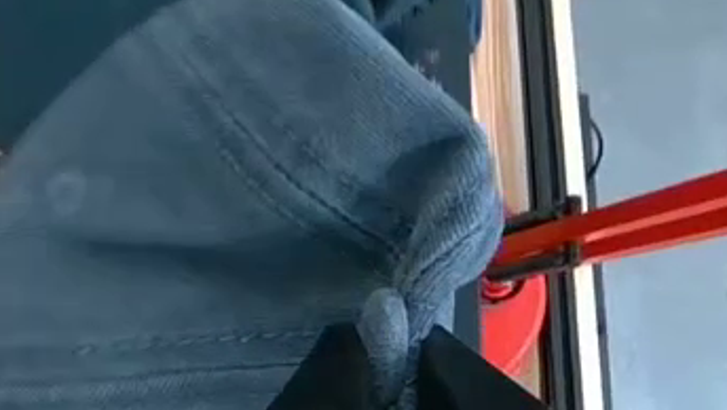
Along the viewing direction, how far away is the surface at 453,356? Reply in plain English.

It's about 0.09 meters away.

Determine whether the surface at 529,265 or the surface at 237,184 is closer to the camera. Reply in plain English.

The surface at 237,184 is closer.

Which lies at the greater depth: the surface at 647,34 or the surface at 520,20? Reply in plain English.

The farther one is the surface at 647,34.

